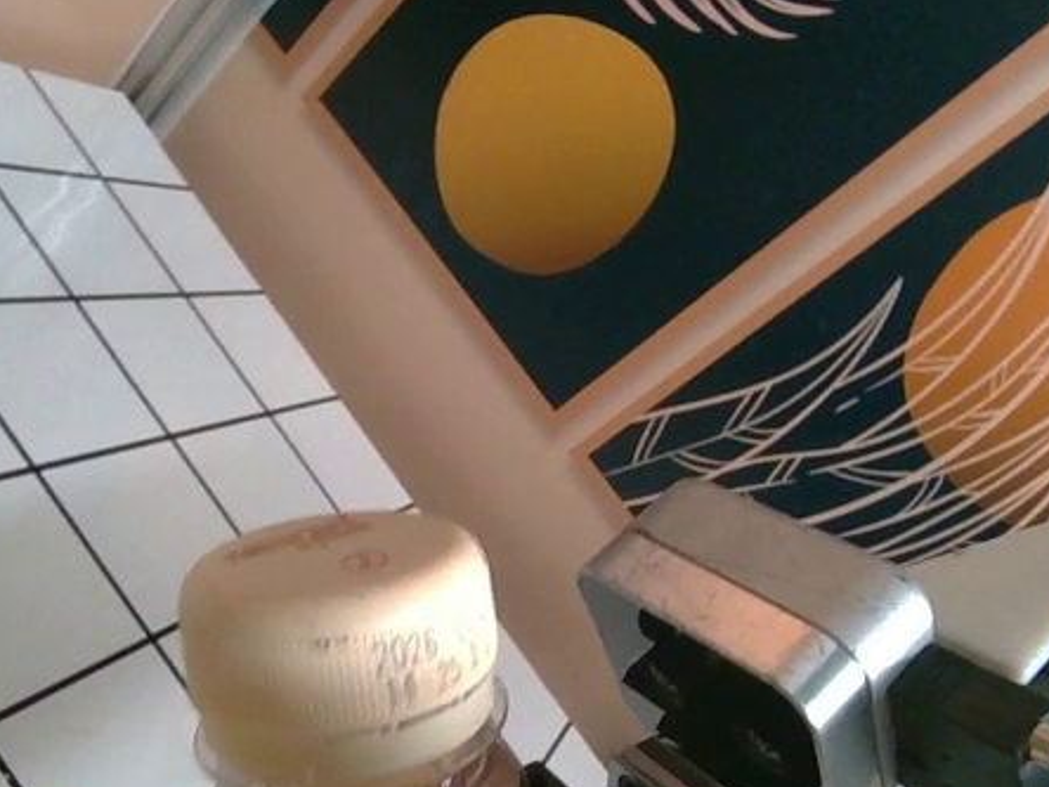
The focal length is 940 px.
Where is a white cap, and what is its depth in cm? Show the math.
Position in the image: (336, 632)
Opposite edges: (187, 673), (498, 629)
Apparent size = sqrt((498 - 187)**2 + (673 - 629)**2) = 314 px
Real size ~ 3.1 cm
Depth = focal length * real size / apparent size = 940 * 3.1 / 314 = 9.3 cm
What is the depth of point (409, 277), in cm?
73.4
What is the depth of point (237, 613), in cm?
8.7
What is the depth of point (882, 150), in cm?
59.3
